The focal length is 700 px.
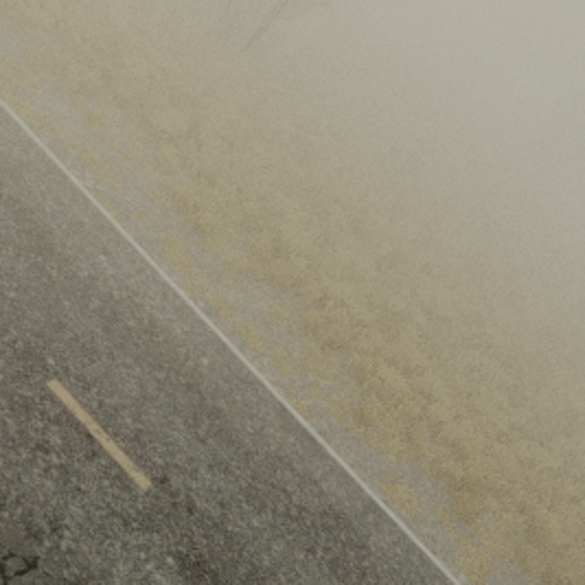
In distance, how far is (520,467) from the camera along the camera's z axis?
576 inches

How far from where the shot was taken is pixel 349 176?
2158cm

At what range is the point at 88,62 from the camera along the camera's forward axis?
1620 cm

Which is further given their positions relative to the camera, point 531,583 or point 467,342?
point 467,342

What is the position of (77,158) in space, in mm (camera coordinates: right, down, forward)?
(-3898, -2356, 12925)

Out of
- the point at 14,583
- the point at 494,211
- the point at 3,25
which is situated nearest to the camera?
the point at 14,583

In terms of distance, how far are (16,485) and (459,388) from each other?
11504 mm

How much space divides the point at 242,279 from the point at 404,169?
13802 mm

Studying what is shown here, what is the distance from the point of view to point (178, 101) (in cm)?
1785

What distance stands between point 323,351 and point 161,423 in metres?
5.18

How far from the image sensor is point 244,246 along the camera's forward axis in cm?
1466

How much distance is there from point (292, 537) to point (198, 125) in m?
11.7

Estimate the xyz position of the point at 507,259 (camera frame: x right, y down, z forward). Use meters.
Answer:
(7.93, -1.08, 26.53)

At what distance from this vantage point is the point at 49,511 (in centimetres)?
710

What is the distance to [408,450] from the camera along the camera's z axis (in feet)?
42.6

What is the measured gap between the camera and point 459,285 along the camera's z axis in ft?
67.6

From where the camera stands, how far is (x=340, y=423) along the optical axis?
479 inches

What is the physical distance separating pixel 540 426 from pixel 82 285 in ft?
41.4

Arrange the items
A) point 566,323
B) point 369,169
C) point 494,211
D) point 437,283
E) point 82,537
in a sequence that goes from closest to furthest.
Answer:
point 82,537 < point 437,283 < point 369,169 < point 566,323 < point 494,211

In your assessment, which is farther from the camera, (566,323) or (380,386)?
(566,323)

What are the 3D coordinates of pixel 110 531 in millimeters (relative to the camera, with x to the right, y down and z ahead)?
(-1994, 2637, 7389)

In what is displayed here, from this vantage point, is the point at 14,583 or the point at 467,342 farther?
the point at 467,342
